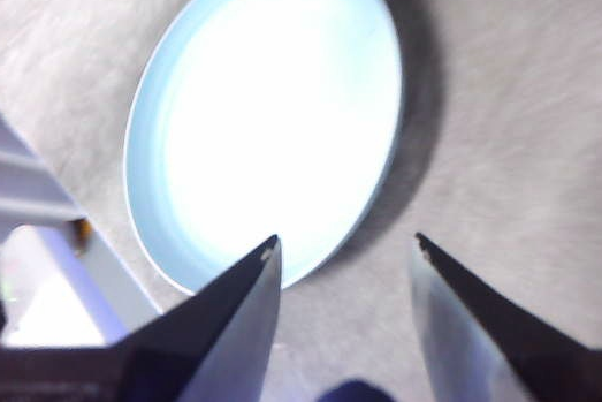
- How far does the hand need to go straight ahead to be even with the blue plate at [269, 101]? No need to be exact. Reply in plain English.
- Measured along the approach axis, the fingertips are short of the blue plate at [269, 101] by 19 cm.
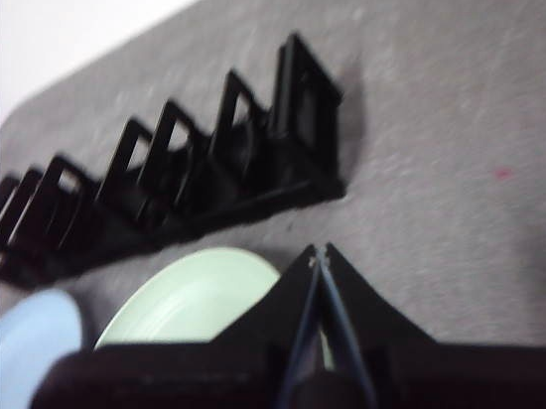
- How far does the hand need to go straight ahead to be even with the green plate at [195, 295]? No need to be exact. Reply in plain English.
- Measured along the approach axis, the fingertips are short of the green plate at [195, 295] by 18 cm.
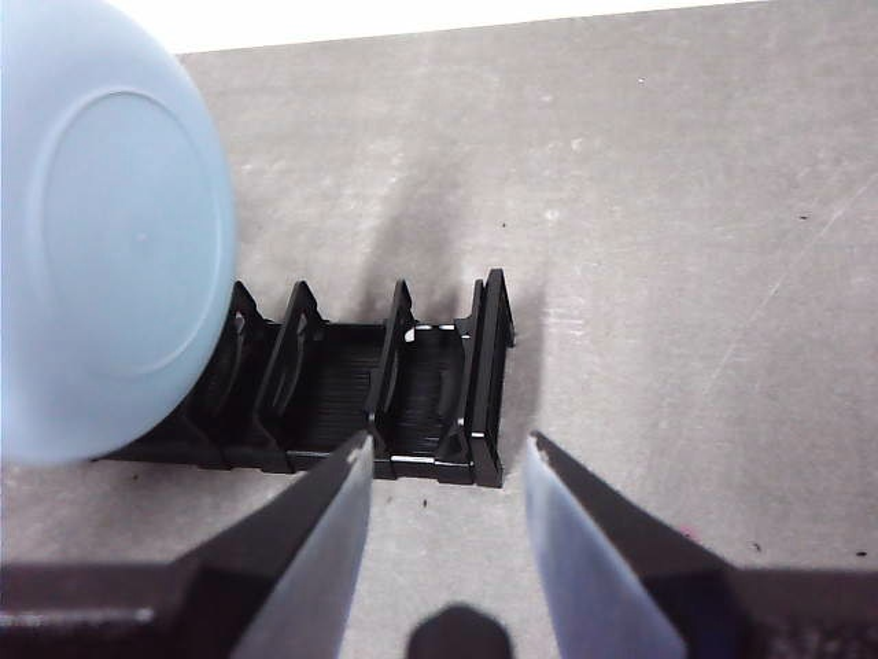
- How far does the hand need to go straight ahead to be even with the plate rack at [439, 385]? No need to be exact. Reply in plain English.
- Measured along the approach axis, the fingertips are short of the plate rack at [439, 385] by 28 cm.
